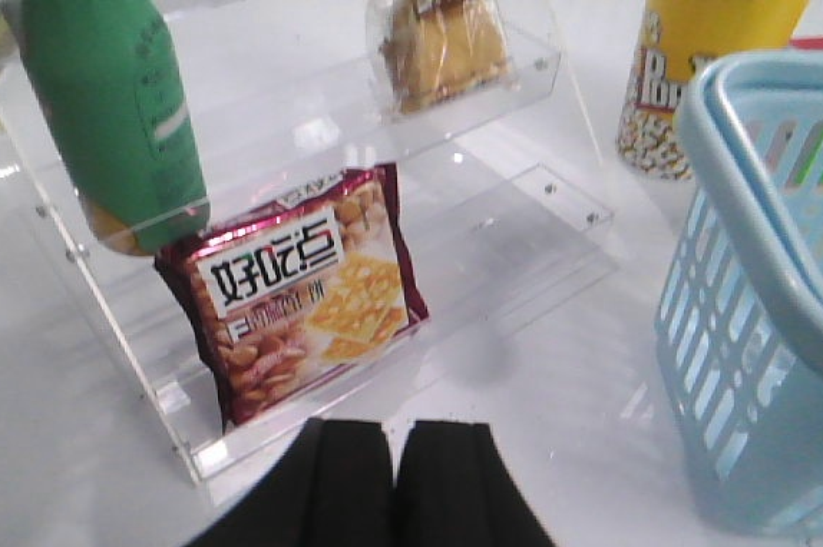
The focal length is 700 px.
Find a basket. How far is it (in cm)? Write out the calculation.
Position in the image: (749, 411)
Edges: (755, 52), (755, 530)
Size in pixels = 530 - 52 = 478 px
Physical size ≈ 25.1 cm
Distance = focal length · physical size / size in pixels = 700 · 25.1 / 478 = 36.8 cm
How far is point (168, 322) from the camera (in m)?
0.49
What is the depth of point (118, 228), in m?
0.37
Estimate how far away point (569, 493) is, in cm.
40.6
